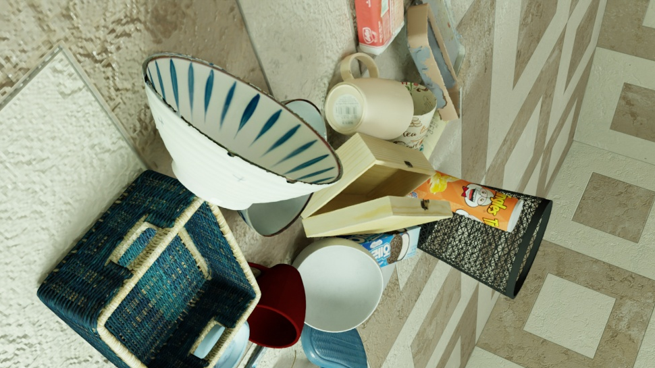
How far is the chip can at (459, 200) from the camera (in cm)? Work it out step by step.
Edges: (422, 183), (518, 217)
Actual size across the view ≈ 19.1 cm
Size in pixels = sqrt((518 - 422)^2 + (217 - 183)^2) = 102 px
Focal length ≈ 620 px
Distance = focal length * actual size / size in pixels = 620 * 19.1 / 102 = 116.1 cm
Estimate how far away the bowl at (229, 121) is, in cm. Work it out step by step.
Edges: (142, 71), (341, 177)
Actual size across the view ≈ 18.8 cm
Size in pixels = sqrt((341 - 142)^2 + (177 - 71)^2) = 225 px
Distance = focal length * actual size / size in pixels = 620 * 18.8 / 225 = 51.8 cm
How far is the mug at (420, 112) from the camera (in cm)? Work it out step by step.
Edges: (420, 84), (410, 148)
Actual size across the view ≈ 10.0 cm
Size in pixels = sqrt((420 - 410)^2 + (148 - 84)^2) = 65 px
Distance = focal length * actual size / size in pixels = 620 * 10.0 / 65 = 95.4 cm
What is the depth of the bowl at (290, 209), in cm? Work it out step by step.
Edges: (315, 105), (261, 235)
Actual size across the view ≈ 15.0 cm
Size in pixels = sqrt((315 - 261)^2 + (235 - 105)^2) = 141 px
Distance = focal length * actual size / size in pixels = 620 * 15.0 / 141 = 66.0 cm
